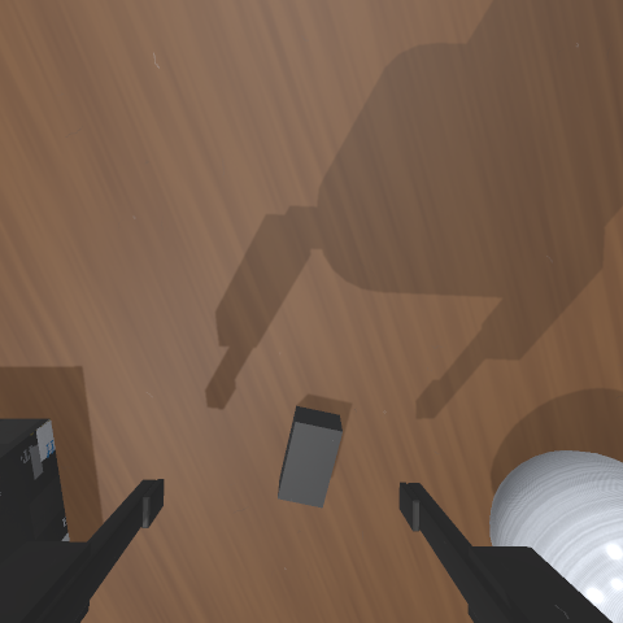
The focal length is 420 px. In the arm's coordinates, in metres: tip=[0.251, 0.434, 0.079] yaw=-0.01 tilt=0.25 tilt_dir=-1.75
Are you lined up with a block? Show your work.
Block: at (309, 457)
Going straight down, the gripper lands at: (286, 436)
Gap right in the picture ≈ 0.011 m
Gap up in the picture ≈ -0.001 m
Picture right, in the arm's axes = (cos(yaw), sin(yaw)) = (cos(-0.01), sin(-0.01)) = (1.000, -0.010)
Picture up, in the arm's axes = (-sin(yaw), cos(yaw)) = (0.010, 1.000)
Move = gap right × picture right + gap up × picture up = 0.011 × (1.000, -0.010) + (-0.001) × (0.010, 1.000) = (0.011, -0.001) m
Goal = tip + move = (0.251, 0.434) + (0.011, -0.001) = (0.262, 0.433) m
Length of the move = √(0.011² + (-0.001)²) = 0.011 m
Lined up (within 0.02 m)? 0.011 < 0.02, so yes
